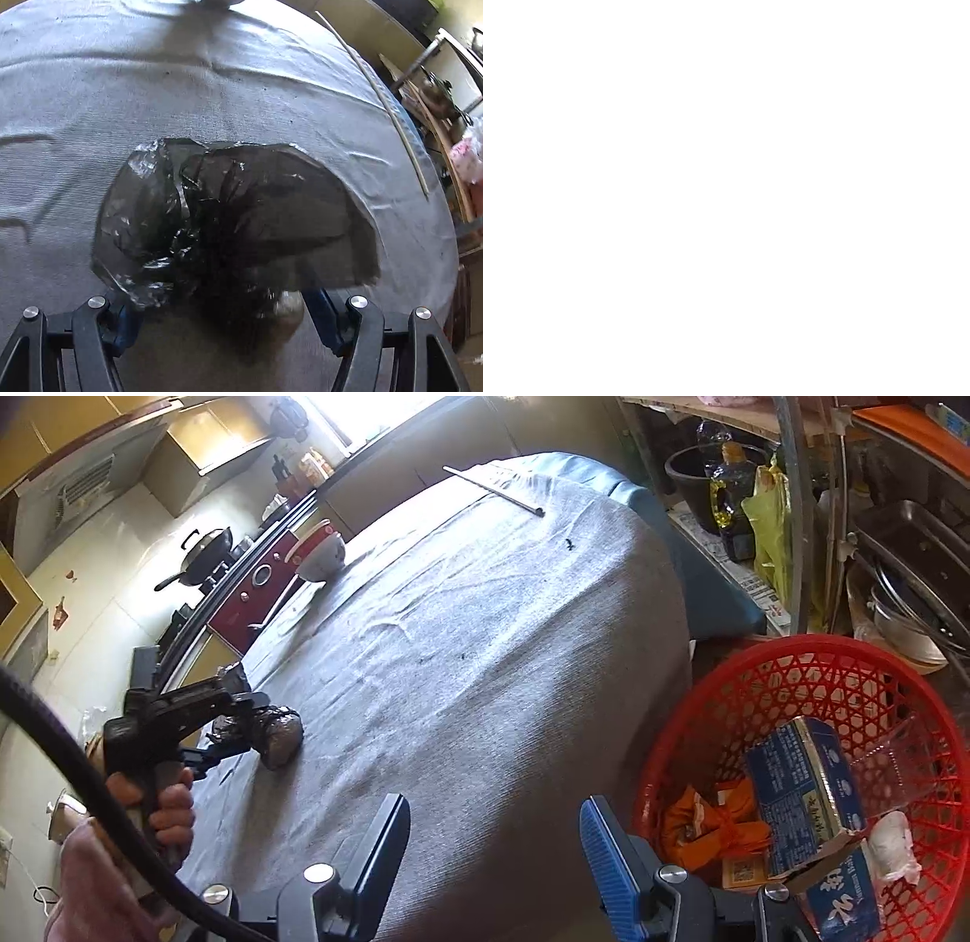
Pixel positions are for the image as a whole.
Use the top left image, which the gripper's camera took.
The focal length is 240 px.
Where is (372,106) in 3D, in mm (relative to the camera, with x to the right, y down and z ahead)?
(226, -150, 346)

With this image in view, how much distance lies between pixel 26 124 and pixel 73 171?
7.3 centimetres

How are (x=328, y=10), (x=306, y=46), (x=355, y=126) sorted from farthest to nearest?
(x=328, y=10) → (x=306, y=46) → (x=355, y=126)

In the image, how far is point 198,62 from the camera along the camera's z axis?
0.742 ft

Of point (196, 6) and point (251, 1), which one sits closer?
point (196, 6)

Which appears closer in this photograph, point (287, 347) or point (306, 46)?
point (287, 347)

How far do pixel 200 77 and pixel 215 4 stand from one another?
0.758ft

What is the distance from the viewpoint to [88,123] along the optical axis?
0.154 m

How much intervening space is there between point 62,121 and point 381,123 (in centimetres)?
42.3

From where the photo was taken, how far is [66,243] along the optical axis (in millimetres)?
118

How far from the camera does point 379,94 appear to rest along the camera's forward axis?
0.386 metres

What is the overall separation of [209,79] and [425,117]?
0.851 metres

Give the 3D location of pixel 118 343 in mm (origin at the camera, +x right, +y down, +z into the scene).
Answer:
(-42, 52, 63)

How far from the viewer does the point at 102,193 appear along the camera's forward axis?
5.49 inches

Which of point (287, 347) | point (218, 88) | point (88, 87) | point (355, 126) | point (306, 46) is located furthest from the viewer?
point (306, 46)

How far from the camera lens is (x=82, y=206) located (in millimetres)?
130

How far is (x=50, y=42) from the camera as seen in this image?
0.554 feet

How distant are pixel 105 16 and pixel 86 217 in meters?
0.284

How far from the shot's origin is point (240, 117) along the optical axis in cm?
21.2

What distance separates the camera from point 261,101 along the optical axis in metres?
0.232

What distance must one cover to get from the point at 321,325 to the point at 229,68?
0.253 meters

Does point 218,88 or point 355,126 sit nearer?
point 218,88

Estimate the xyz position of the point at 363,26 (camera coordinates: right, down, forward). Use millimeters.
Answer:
(749, -989, 1024)
